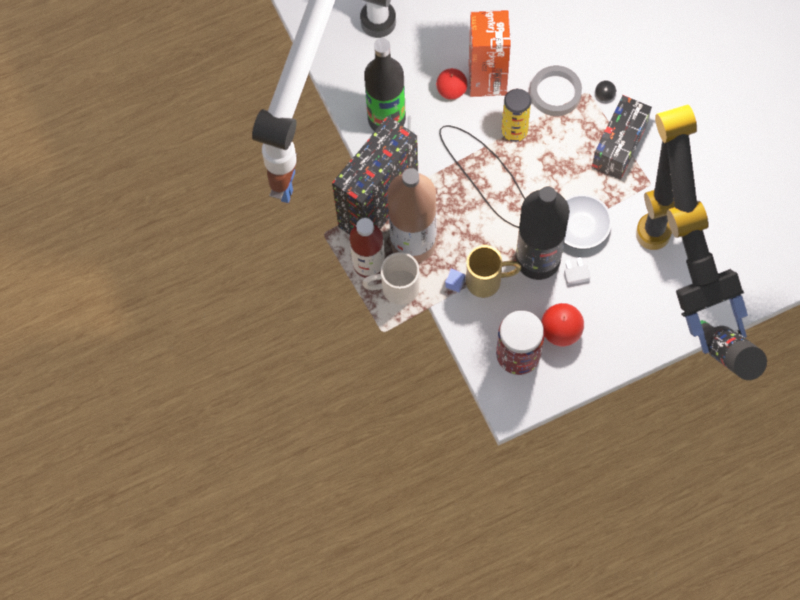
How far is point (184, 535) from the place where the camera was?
4.029 metres

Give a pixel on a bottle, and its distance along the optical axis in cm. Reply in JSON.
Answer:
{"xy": [367, 248], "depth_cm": 315.1}

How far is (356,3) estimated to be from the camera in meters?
3.488

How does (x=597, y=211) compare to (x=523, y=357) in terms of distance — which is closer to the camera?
(x=523, y=357)

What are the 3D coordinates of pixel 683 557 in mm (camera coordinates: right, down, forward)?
(658, 598, 3986)

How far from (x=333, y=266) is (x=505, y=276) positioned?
1.067 metres

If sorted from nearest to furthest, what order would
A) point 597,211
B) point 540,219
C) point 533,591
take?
point 540,219 < point 597,211 < point 533,591

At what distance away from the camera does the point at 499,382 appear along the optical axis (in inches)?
126.31

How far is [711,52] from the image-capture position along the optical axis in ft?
11.263

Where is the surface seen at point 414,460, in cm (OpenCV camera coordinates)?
(3.4, 38.1, 407.9)

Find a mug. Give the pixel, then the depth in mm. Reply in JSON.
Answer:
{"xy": [397, 278], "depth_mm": 3278}

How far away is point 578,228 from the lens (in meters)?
3.304

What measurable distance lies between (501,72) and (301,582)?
135.2 cm

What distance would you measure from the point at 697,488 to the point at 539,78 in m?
1.173

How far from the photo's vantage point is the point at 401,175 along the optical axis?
10.091ft

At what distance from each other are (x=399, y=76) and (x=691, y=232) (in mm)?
641

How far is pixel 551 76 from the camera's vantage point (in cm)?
342.0

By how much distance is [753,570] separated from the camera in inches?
156.39

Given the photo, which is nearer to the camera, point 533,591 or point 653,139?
point 653,139
